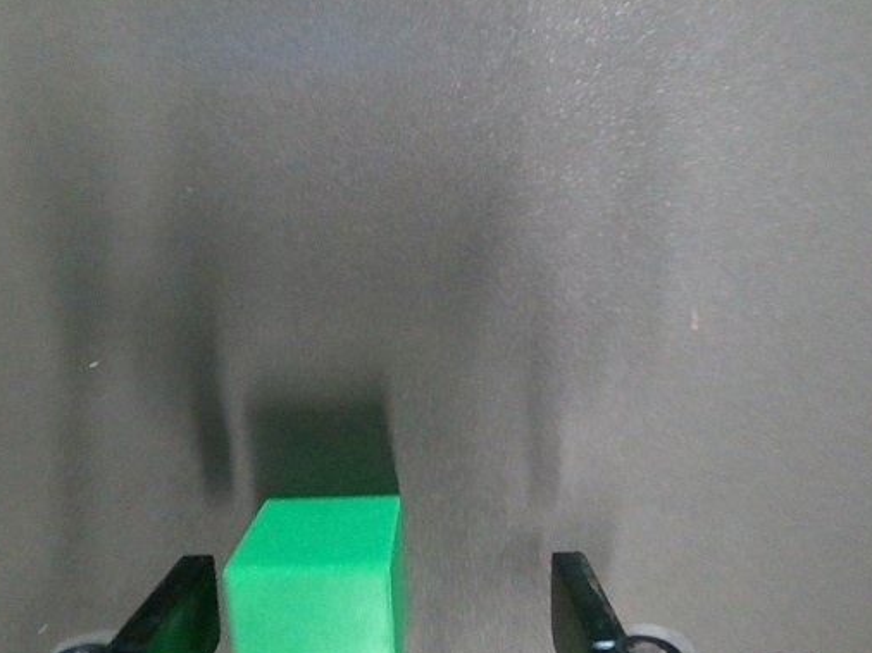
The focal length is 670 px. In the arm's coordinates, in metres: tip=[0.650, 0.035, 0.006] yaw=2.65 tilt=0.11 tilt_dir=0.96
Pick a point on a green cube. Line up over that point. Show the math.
Green cube: pixel (316, 574)
Spot straight below the gripper: (385, 606)
Offset right in the picture ≈ -0.012 m
Offset up in the picture ≈ 0.022 m
Picture right, in the arm's axes = (cos(yaw), sin(yaw)) = (cos(2.65), sin(2.65)) = (-0.882, 0.472)
Picture up, in the arm's axes = (-sin(yaw), cos(yaw)) = (-0.472, -0.882)
Move = offset right · picture right + offset up · picture up = -0.012 · (-0.882, 0.472) + 0.022 · (-0.472, -0.882) = (0.000, -0.025) m
Goal = tip + move = (0.650, 0.035) + (0.000, -0.025) = (0.650, 0.010) m
Length of the move = √(0.000² + (-0.025)²) = 0.025 m
Lined up to begin with (within 0.02 m)? 0.025 ≥ 0.02, so no
